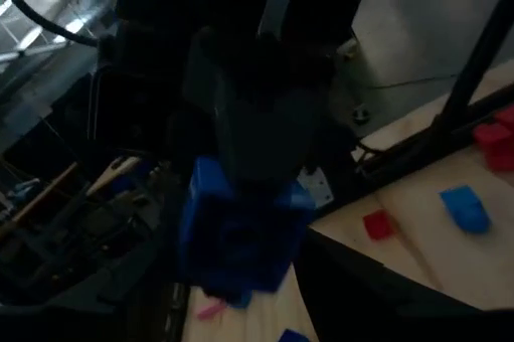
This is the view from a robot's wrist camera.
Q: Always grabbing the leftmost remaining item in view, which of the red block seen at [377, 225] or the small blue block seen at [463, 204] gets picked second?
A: the small blue block
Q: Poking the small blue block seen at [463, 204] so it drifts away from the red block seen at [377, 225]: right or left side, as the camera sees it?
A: left
